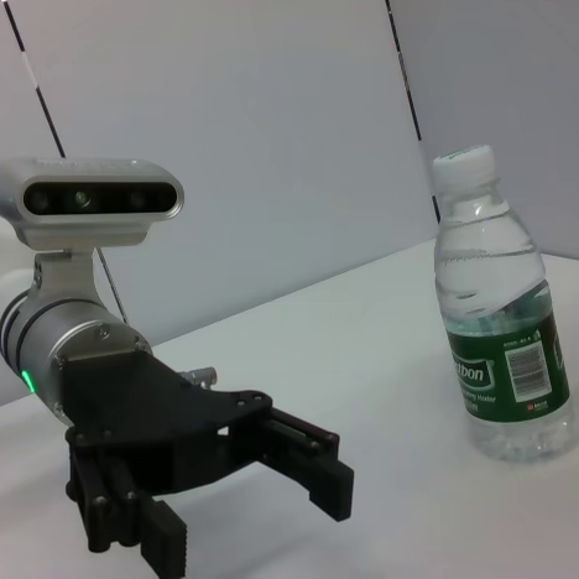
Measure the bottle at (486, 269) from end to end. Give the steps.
Real size ≈ 17.9 cm
Edge pixels: (458, 152), (534, 461)
Apparent size = √((534 - 458)² + (461 - 152)²) = 318 px
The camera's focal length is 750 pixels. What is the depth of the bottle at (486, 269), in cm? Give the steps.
Distance from the camera = focal length · real size / apparent size = 750 · 17.9 / 318 = 42.2 cm
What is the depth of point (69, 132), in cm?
78.7
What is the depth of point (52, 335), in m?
0.37
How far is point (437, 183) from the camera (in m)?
0.41
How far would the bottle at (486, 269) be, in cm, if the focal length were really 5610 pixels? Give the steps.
Distance from the camera = focal length · real size / apparent size = 5610 · 17.9 / 318 = 315.8 cm
